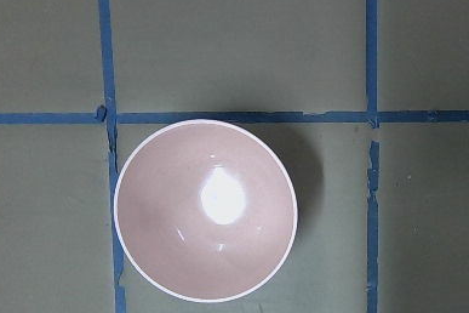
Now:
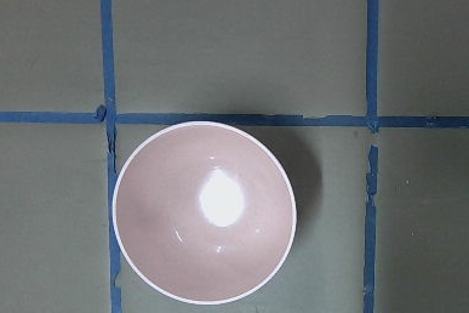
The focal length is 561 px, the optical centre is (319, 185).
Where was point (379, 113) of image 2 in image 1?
[380, 108]
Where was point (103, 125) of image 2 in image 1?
[104, 125]
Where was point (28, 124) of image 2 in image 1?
[29, 125]
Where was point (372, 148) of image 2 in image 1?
[373, 144]
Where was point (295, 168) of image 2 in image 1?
[295, 165]
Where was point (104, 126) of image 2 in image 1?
[105, 126]
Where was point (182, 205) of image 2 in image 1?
[184, 204]
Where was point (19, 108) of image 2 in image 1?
[20, 110]
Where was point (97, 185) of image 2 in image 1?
[99, 185]
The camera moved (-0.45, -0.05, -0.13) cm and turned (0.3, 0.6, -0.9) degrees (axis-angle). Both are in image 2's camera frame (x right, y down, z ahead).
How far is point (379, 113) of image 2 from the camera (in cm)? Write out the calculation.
In image 1: (380, 108)
Lens distortion: small
Without the rotation = (380, 108) rotated by (-0.3, -0.6, 0.9) degrees = (375, 112)
Shift in x = 375 - 379 = -4 px, too small to triangulate
Depth ≈ 50.4 cm
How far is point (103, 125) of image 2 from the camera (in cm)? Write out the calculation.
In image 1: (104, 125)
Lens distortion: small
Without the rotation = (104, 125) rotated by (-0.3, -0.6, 0.9) degrees = (98, 124)
Shift in x = 98 - 103 = -5 px, too small to triangulate
Depth ≈ 51.4 cm
